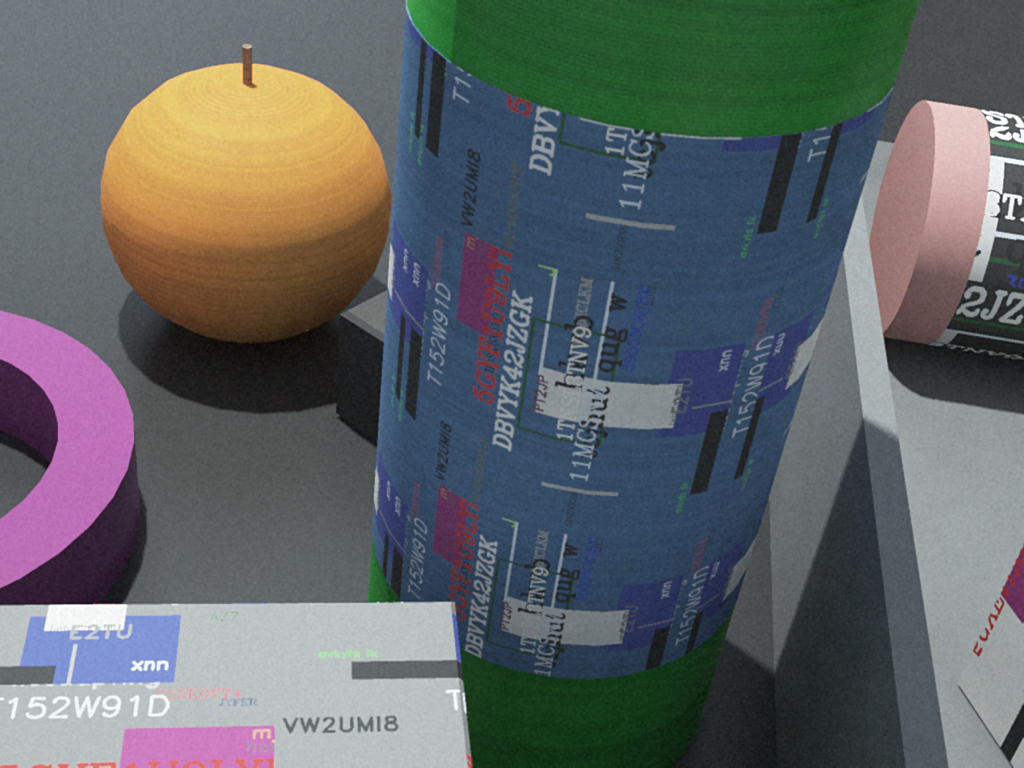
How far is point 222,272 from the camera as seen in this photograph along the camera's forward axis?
340 mm

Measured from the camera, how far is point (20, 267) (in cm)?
39.8

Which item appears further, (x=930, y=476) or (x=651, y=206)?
(x=930, y=476)

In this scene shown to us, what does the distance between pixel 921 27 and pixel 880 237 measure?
0.381ft

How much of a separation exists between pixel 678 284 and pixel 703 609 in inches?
3.08

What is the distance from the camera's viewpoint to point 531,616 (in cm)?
23.8

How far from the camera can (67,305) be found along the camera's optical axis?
38.6cm

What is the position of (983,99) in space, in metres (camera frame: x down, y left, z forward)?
(-0.106, -0.175, 0.505)

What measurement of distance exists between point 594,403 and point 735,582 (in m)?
0.065

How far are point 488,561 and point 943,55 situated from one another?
0.344m

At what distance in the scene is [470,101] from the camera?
0.622 ft

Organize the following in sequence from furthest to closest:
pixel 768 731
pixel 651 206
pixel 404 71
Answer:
pixel 768 731, pixel 404 71, pixel 651 206

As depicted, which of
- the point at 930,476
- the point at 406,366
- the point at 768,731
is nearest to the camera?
the point at 406,366

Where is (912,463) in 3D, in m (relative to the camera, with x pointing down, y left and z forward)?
(0.021, -0.108, 0.367)

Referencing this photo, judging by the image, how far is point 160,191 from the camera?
33.6cm

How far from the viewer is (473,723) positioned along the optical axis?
0.260 m

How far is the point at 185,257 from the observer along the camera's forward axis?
339mm

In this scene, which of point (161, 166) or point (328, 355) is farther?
point (328, 355)

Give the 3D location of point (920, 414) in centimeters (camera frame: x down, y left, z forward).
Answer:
(0.9, -11.6, 38.5)

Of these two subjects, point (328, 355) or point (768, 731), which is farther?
point (328, 355)

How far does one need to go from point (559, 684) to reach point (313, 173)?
154 millimetres

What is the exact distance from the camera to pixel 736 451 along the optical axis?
0.223 meters

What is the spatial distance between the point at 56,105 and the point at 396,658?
33.3 centimetres
